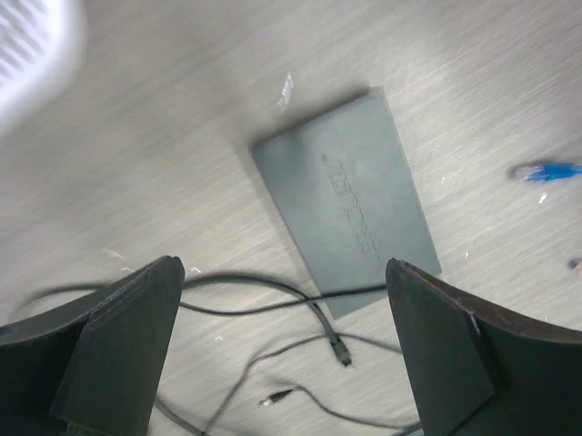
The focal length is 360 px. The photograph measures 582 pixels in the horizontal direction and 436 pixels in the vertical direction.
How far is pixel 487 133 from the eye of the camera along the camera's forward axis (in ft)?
0.93

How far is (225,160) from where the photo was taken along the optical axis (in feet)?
0.89

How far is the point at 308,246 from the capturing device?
275 mm

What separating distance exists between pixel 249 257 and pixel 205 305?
0.198 feet

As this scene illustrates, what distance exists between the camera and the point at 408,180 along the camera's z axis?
10.35 inches

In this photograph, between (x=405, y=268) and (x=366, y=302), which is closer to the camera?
(x=405, y=268)

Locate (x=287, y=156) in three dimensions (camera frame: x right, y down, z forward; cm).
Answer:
(-0.3, -4.4, 25.0)

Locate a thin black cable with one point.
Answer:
(273,306)

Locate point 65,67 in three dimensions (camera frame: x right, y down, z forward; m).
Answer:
(-0.152, -0.102, 0.237)

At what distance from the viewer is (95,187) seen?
0.877 feet

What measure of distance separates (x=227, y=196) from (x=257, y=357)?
160mm

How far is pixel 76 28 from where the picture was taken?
0.23 m

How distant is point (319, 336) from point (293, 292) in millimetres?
59

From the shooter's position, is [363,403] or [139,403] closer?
[139,403]

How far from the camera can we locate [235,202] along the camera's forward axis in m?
0.28

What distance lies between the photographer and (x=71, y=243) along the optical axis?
0.28m

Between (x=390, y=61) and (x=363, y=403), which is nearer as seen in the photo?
(x=390, y=61)

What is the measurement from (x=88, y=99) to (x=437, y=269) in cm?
29.3
